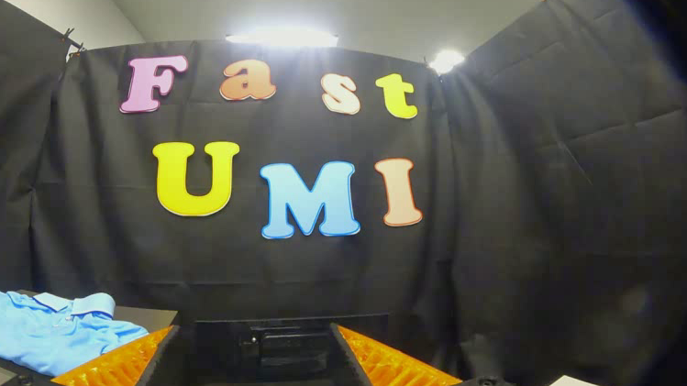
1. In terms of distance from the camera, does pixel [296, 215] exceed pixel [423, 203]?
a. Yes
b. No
b
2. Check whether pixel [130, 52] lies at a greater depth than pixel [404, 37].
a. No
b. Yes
a
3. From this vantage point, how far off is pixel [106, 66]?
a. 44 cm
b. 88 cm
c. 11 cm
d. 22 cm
b
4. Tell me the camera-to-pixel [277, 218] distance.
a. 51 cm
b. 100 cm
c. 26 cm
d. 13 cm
b
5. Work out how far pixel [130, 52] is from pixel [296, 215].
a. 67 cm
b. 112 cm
b
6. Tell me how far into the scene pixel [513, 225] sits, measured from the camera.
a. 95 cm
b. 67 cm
a
